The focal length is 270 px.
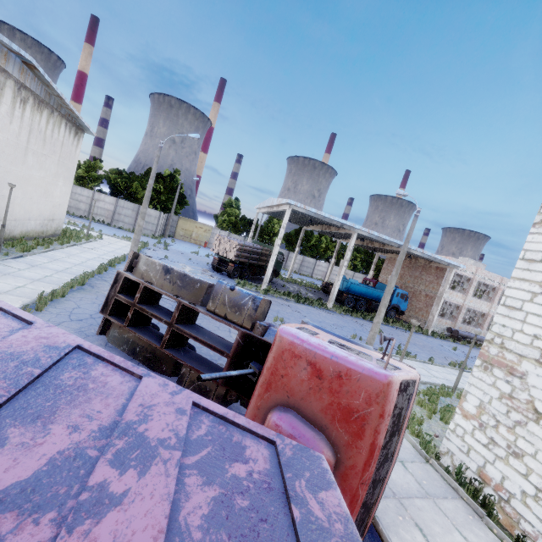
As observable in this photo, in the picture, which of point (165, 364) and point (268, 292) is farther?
point (268, 292)

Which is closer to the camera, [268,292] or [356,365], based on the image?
[356,365]

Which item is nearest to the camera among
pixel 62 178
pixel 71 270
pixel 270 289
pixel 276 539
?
pixel 276 539

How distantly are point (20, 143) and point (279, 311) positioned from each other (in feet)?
55.9

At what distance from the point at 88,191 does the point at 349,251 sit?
3316 cm

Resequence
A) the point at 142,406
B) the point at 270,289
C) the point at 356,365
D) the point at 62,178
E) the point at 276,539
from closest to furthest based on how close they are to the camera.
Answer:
the point at 276,539 → the point at 142,406 → the point at 356,365 → the point at 62,178 → the point at 270,289

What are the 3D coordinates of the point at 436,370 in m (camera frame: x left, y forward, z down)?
(-10.21, 16.72, 6.14)

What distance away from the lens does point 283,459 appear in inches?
68.2

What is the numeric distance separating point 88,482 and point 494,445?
29.1ft

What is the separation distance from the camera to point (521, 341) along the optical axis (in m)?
6.64

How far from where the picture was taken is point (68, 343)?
7.30 ft

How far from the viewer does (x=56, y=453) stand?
4.45ft

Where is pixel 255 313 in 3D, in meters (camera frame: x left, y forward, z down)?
(0.39, 6.66, 1.05)

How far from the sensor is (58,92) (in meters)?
14.6

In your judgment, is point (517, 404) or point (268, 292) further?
point (268, 292)

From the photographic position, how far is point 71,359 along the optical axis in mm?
2096

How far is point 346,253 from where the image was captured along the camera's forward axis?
26.0 metres

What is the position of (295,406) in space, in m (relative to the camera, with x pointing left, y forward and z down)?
(-0.33, 3.76, 1.88)

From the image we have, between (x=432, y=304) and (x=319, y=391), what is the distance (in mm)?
33465

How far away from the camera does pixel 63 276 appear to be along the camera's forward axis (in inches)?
495

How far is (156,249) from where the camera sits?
28.4m

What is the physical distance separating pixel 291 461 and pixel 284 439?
191 mm

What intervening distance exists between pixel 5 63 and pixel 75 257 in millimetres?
9298
